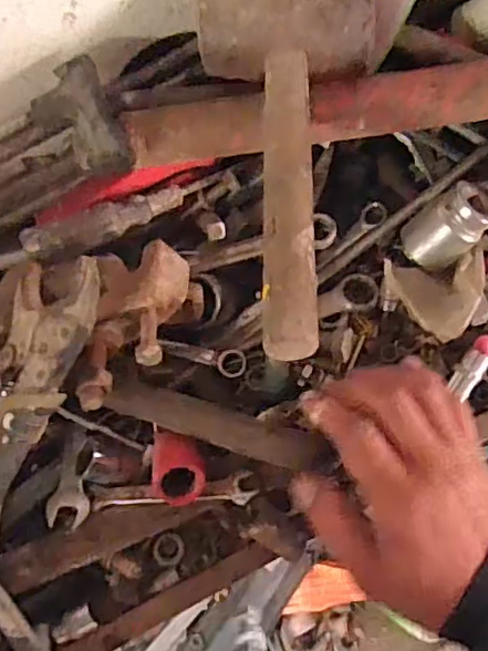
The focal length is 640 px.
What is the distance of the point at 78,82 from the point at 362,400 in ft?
0.938

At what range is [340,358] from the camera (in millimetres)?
465

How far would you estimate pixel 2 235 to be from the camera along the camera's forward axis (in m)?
0.520

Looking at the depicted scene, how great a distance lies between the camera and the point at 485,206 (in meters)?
0.454

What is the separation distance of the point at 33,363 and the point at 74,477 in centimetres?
9.1

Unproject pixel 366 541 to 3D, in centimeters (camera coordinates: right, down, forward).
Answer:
(7.3, 12.7, 38.2)

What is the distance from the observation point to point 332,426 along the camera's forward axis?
1.260ft

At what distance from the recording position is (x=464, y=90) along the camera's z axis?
410mm

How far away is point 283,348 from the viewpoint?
31.4cm

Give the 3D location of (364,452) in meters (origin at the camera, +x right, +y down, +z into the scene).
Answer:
(0.070, 0.073, 0.372)

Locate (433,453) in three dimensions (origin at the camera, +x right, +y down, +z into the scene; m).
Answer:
(0.109, 0.073, 0.369)

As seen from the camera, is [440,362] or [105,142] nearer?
[105,142]

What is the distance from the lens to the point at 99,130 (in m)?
0.427

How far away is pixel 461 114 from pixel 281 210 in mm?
166

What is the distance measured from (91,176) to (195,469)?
0.248 meters

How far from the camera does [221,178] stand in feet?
1.603

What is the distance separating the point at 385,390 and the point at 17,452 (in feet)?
0.753

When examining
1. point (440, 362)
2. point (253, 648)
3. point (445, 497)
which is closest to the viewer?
point (445, 497)

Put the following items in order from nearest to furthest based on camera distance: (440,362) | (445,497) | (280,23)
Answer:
(445,497) < (280,23) < (440,362)

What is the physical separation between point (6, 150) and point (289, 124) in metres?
0.229

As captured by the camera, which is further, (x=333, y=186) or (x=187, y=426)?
(x=333, y=186)

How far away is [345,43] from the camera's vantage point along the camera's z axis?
1.369 feet

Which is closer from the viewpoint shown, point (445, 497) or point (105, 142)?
point (445, 497)
